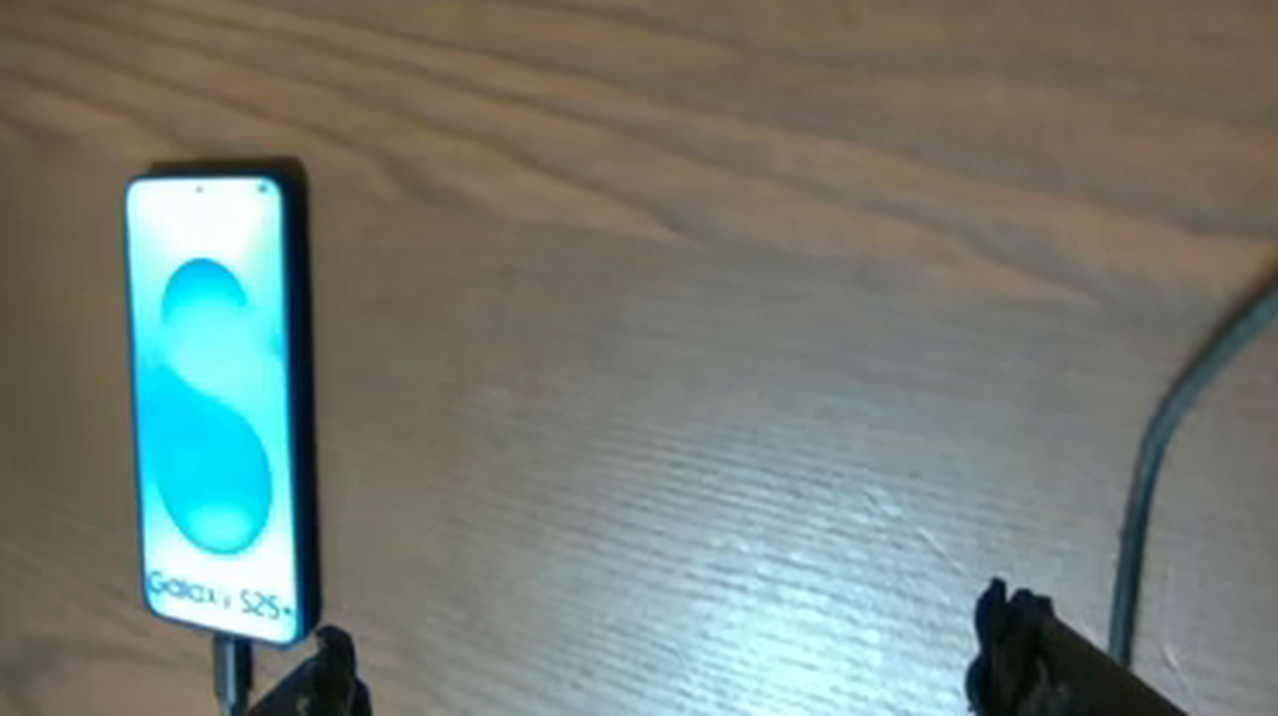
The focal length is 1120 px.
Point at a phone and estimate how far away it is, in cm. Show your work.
Position in the image: (215, 215)
Edges: (214, 168), (229, 632)
Apparent size = √((229 − 214)² + (632 − 168)²) = 464 px
Actual size ≈ 15.6 cm
Depth = focal length × actual size ÷ apparent size = 1120 × 15.6 ÷ 464 = 37.7 cm
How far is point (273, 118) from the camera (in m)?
0.362
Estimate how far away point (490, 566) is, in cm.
34.2
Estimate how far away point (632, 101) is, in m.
0.309
